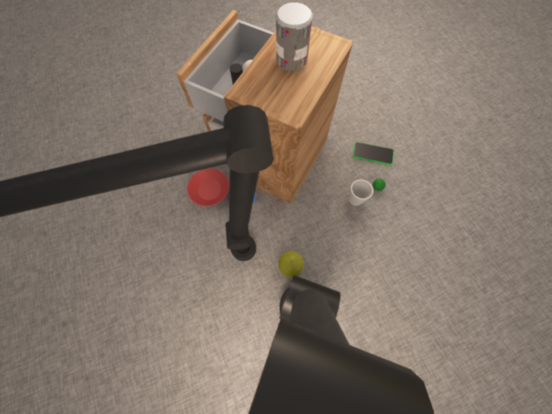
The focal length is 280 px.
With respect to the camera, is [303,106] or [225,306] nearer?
[303,106]

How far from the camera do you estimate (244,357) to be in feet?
2.559

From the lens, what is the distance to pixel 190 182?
3.159 ft

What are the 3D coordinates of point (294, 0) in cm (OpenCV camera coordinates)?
(9.2, -100.5, 136.0)

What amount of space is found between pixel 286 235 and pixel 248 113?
0.603 m

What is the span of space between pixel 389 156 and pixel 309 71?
515 mm

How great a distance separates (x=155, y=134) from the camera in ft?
3.496

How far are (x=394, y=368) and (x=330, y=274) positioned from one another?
66.1cm

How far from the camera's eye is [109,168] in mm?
352

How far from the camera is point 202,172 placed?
38.60 inches

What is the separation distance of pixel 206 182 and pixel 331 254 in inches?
19.37

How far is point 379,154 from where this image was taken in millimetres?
1018

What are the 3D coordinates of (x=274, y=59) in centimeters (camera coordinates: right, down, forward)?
(-0.4, -34.8, 66.1)

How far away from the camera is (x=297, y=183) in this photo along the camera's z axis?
2.933 feet

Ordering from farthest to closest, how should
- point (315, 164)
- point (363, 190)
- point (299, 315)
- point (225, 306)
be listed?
point (315, 164), point (363, 190), point (225, 306), point (299, 315)

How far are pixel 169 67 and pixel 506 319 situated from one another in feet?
4.945

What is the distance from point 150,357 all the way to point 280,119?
729 mm

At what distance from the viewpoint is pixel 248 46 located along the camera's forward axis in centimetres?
81.9

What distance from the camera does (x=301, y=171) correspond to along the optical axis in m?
0.857

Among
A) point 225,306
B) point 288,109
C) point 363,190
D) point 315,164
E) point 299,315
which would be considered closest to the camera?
point 299,315

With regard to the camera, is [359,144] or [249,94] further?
[359,144]

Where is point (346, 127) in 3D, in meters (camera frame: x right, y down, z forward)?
(0.269, -0.306, 1.075)
